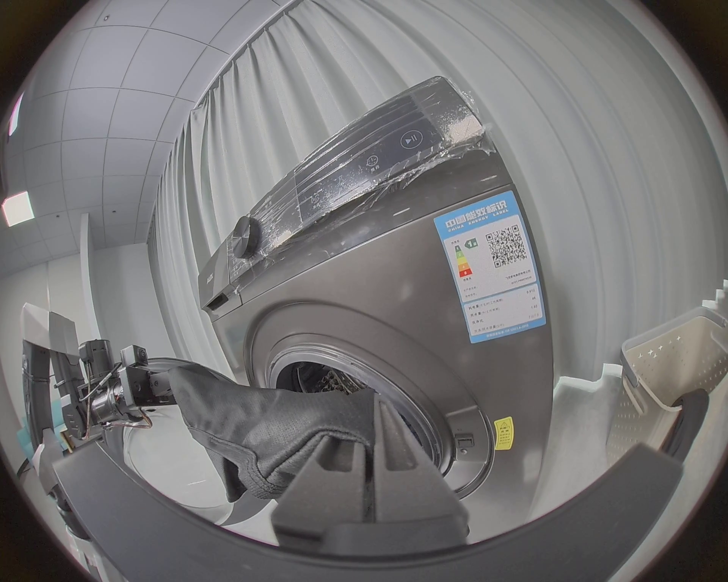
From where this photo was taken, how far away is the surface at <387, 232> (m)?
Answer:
Approximately 0.17 m.
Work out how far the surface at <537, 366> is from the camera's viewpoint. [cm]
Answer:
Approximately 13 cm.
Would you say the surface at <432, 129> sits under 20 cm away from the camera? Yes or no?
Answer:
Yes.
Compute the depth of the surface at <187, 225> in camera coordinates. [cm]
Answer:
Approximately 112 cm.
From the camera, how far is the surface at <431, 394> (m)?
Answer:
Approximately 0.19 m.
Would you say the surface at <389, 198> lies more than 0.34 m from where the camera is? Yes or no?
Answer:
No.
